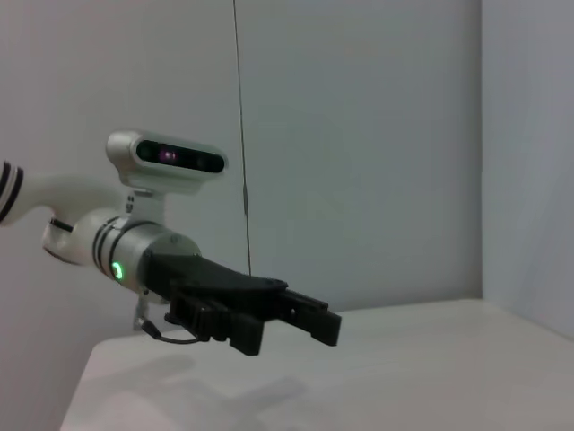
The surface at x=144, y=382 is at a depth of 592 mm.
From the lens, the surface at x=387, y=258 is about 844 mm away.
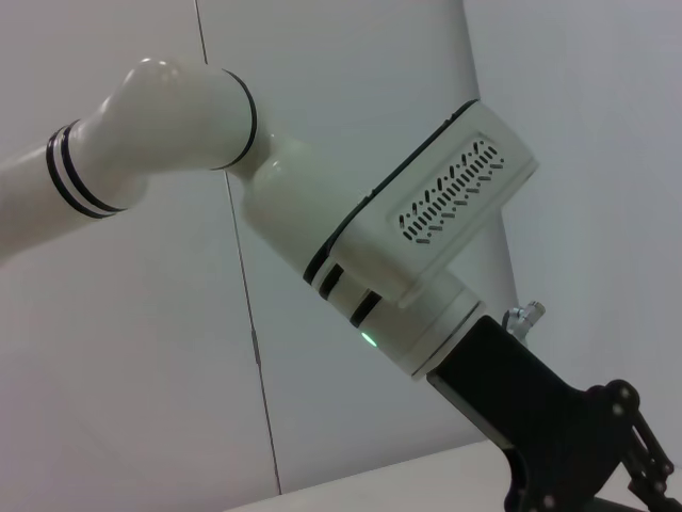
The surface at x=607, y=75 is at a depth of 670 mm.
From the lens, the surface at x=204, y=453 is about 789 mm away.
